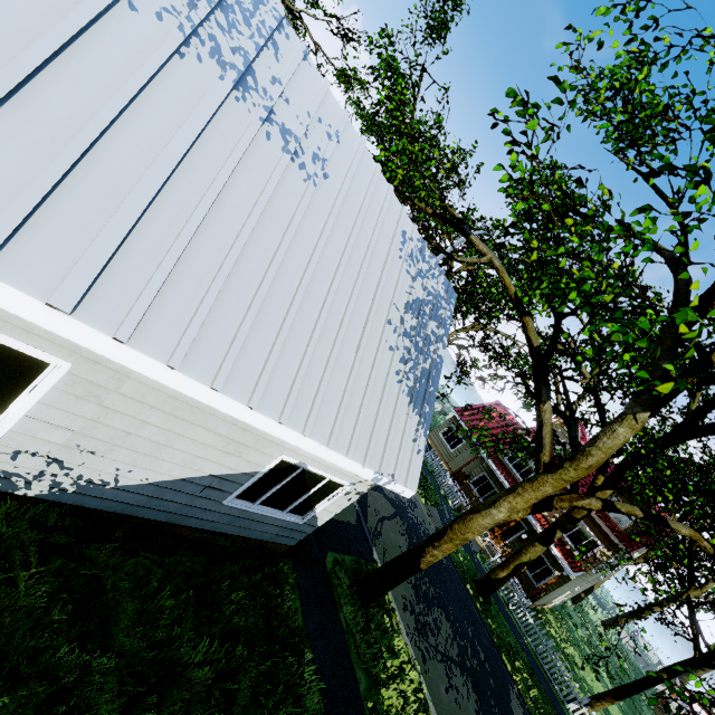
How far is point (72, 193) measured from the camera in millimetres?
2887

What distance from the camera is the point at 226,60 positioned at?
4.04 metres

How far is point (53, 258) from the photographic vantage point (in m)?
2.78

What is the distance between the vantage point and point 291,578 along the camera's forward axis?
7438mm

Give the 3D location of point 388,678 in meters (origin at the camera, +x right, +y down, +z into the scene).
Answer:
(0.69, 7.17, 7.98)

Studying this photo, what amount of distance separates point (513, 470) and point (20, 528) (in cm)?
2534

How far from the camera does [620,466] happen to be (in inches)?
614

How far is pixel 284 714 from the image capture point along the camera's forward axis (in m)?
5.36

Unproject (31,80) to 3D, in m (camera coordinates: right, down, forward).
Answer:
(-2.47, -2.10, 2.72)

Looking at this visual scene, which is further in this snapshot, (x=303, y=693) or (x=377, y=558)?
(x=377, y=558)

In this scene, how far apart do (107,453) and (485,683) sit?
13.6 metres

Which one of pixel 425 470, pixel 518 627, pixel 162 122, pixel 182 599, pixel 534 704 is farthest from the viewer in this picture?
pixel 425 470

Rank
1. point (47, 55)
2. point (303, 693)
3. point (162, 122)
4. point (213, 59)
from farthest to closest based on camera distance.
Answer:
point (303, 693)
point (213, 59)
point (162, 122)
point (47, 55)

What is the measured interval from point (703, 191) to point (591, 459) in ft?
19.5

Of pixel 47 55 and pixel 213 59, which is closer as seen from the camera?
pixel 47 55

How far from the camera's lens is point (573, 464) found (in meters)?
7.46

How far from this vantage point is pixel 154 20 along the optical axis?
3439 mm

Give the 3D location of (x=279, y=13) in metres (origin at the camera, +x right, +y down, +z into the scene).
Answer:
(-1.00, -4.44, 4.62)

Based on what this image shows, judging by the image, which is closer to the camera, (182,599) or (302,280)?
(302,280)

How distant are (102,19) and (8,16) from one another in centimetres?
72

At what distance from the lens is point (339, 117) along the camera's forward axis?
5562 mm

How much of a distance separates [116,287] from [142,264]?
0.32 metres

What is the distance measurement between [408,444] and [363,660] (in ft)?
16.3
